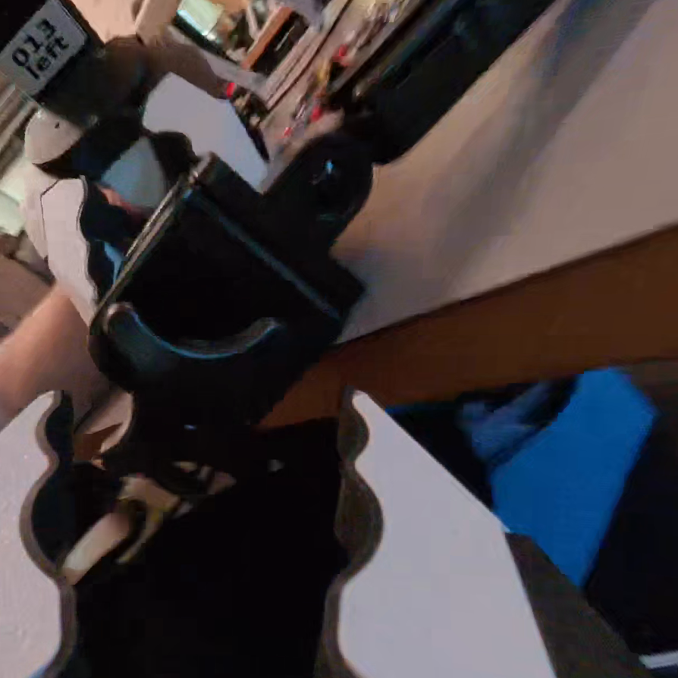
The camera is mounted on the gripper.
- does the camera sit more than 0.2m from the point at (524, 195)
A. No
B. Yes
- A
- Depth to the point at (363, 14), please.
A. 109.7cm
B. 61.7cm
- B
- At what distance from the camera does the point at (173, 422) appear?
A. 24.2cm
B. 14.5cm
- B
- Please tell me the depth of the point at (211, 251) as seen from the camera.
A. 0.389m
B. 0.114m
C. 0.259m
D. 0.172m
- D
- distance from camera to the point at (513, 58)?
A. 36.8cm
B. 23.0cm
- B
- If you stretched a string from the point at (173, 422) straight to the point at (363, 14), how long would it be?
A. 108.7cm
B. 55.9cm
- B
